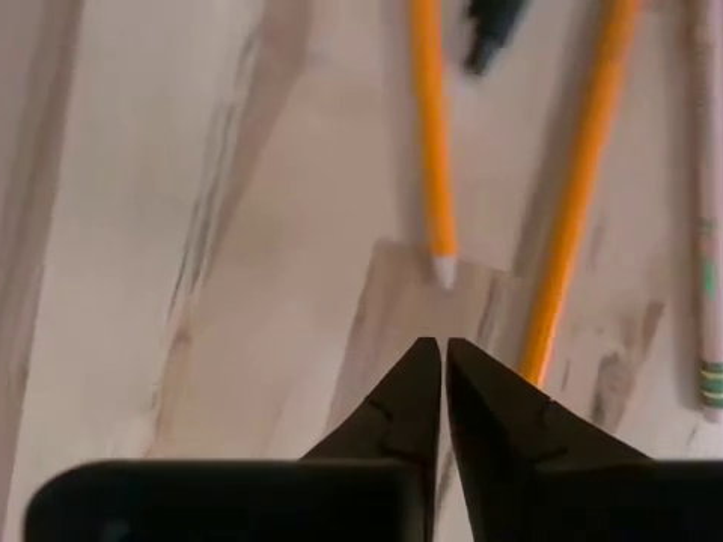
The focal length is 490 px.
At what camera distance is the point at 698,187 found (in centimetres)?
12.5

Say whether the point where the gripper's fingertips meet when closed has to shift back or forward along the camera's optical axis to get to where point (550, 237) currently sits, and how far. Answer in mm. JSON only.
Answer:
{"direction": "forward", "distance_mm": 22}

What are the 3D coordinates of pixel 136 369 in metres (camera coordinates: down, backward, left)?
(0.028, -0.144, 0.064)

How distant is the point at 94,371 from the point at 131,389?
1.2cm

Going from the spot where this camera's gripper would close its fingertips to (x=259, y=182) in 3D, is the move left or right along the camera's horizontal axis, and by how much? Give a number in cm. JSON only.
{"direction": "left", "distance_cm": 4.6}

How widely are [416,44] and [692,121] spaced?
7.5 cm

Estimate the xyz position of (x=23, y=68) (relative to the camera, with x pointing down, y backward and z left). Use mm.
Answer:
(-51, -130, 84)

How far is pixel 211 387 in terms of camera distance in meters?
0.144

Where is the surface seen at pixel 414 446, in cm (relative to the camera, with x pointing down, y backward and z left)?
(2.2, -6.1, -0.7)

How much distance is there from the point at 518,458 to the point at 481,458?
18mm

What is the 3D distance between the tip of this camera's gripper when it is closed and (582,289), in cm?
5.0

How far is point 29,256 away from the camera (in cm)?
13.9

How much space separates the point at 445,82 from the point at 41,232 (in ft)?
0.374

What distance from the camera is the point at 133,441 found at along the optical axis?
0.490 feet

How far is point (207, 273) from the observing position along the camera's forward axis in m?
0.137

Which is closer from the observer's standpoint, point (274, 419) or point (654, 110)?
point (654, 110)

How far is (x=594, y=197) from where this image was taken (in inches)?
4.99

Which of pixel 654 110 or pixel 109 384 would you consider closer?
pixel 654 110

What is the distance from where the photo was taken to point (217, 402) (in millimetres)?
145

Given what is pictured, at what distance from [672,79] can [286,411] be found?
0.453 ft

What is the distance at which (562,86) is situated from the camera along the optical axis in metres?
0.122

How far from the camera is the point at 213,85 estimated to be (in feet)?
0.418

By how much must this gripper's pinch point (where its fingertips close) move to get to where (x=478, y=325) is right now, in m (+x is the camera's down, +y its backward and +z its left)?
(-0.004, -0.028, -0.013)

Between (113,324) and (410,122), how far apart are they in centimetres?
9.8
